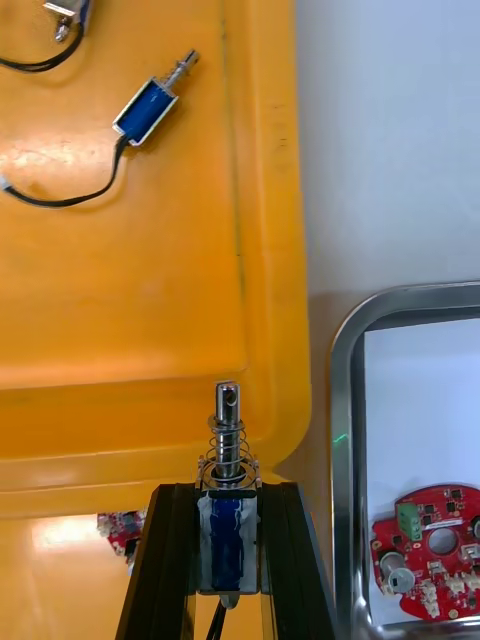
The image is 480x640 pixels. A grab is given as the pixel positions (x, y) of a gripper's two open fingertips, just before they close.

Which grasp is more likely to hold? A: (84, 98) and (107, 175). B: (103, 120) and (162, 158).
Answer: B

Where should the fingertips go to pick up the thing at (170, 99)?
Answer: [[138, 78], [163, 155]]

